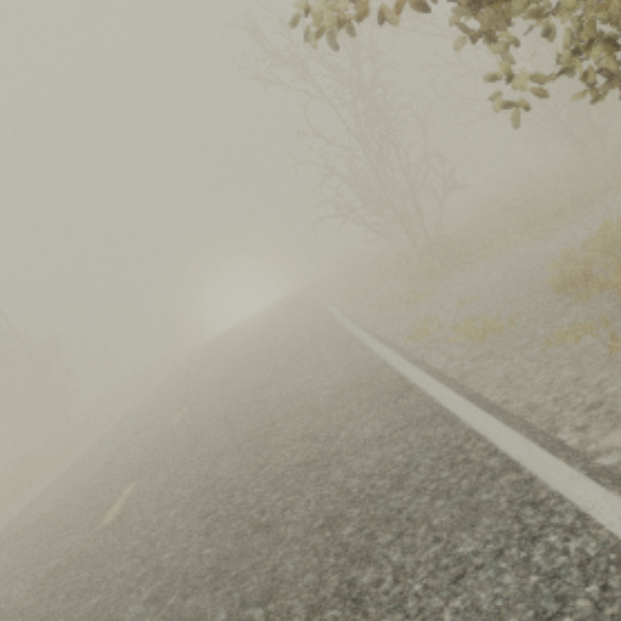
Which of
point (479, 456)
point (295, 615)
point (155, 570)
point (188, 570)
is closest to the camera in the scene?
point (295, 615)

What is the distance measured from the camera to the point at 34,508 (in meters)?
12.5

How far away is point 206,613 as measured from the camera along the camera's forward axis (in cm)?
416

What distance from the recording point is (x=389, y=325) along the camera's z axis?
40.7 feet

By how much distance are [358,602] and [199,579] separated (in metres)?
1.61

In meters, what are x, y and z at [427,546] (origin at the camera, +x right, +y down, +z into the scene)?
(0.58, 1.15, 3.64)

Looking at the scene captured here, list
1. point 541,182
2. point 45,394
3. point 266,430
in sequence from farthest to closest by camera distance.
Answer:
point 45,394
point 541,182
point 266,430

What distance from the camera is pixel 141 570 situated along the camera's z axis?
5.52m

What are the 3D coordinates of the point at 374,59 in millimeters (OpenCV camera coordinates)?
(1759, -7000, 19370)

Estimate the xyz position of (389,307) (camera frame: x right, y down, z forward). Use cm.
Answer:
(164, -11, 1486)

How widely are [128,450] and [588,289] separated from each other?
844cm

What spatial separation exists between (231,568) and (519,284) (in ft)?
21.5

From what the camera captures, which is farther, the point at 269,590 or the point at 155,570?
the point at 155,570

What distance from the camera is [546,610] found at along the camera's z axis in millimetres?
2719

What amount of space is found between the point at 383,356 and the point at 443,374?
202 cm

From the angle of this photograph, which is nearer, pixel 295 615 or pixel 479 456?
pixel 295 615

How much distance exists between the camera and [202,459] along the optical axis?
27.6 ft

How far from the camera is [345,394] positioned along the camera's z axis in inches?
316

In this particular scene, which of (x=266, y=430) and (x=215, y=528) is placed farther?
(x=266, y=430)

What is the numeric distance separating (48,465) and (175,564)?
17161mm

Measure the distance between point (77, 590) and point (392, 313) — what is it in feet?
28.9
